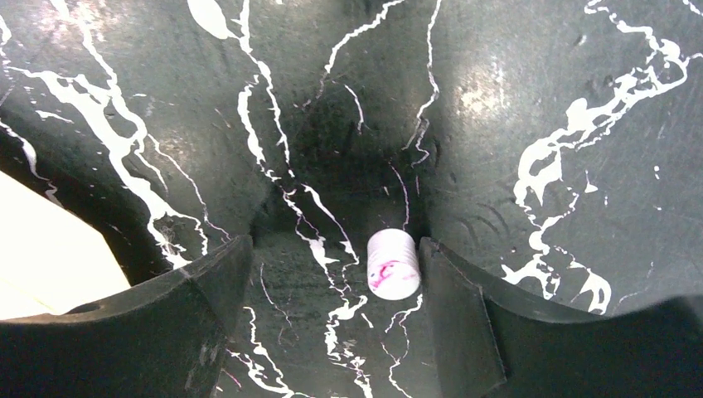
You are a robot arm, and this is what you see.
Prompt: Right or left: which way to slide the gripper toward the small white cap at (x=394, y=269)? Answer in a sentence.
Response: Pretty sure it's right.

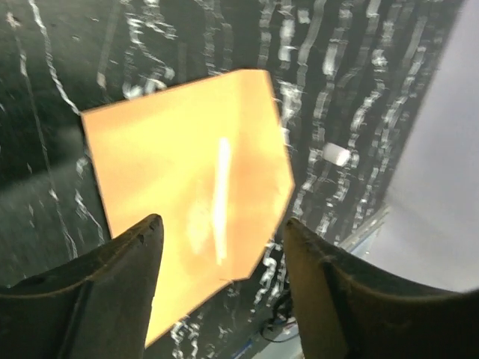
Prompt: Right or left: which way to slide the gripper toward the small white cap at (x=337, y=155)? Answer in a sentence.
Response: Pretty sure it's right.

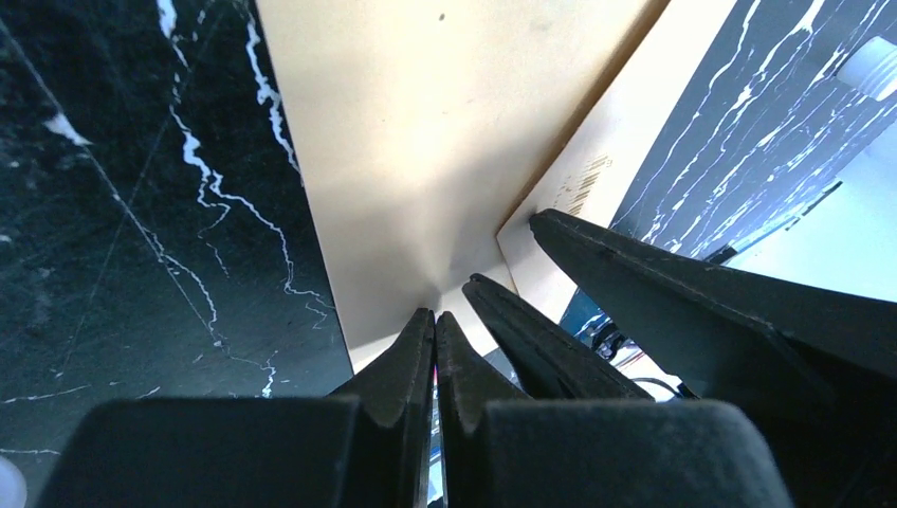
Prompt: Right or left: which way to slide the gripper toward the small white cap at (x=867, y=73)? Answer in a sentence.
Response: Pretty sure it's right.

